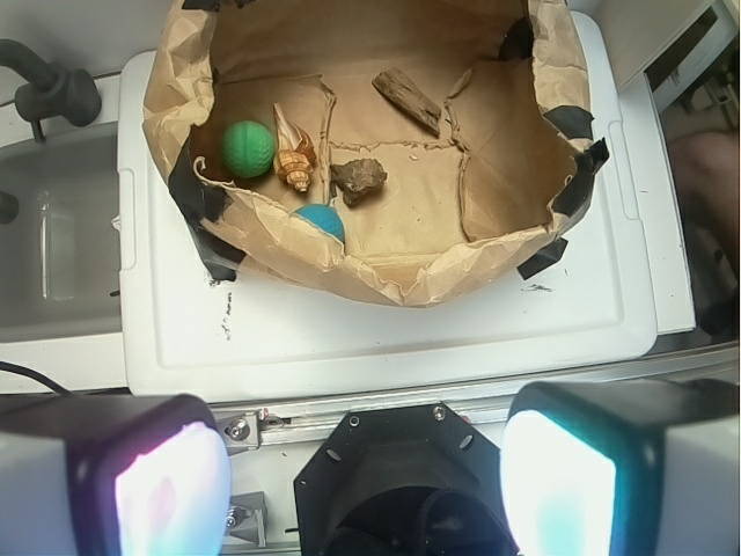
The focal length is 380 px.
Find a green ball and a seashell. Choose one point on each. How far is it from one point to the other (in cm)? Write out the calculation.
Green ball: at (248, 145), depth ≈ 26.8 cm
Seashell: at (294, 161), depth ≈ 26.9 cm
Gap in the image plane ≈ 3.5 cm
Depth gap = 26.9 − 26.8 = 0.1 cm
Total distance = √(gap in the image plane² + depth gap²) = √(3.5² + 0.1²) = 3.5 cm
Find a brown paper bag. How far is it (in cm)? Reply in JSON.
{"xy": [475, 197], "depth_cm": 29.4}
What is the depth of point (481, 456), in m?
0.26
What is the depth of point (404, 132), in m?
0.31
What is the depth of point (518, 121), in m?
0.30
